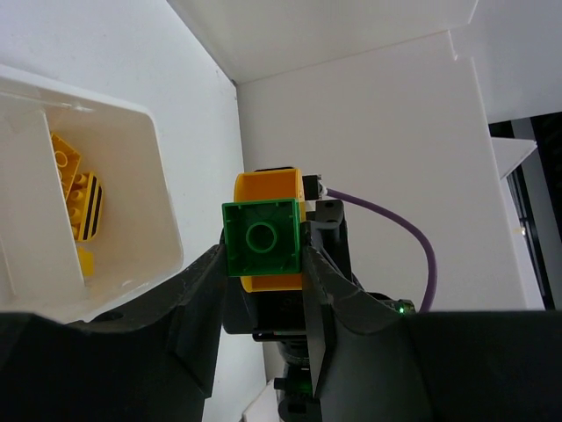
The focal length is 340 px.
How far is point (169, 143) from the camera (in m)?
0.49
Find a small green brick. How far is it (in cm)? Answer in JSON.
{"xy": [262, 238], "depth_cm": 15.1}
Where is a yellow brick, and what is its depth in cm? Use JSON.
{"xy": [267, 185], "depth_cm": 18.2}
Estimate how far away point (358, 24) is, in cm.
69.8
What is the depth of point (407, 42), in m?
0.78
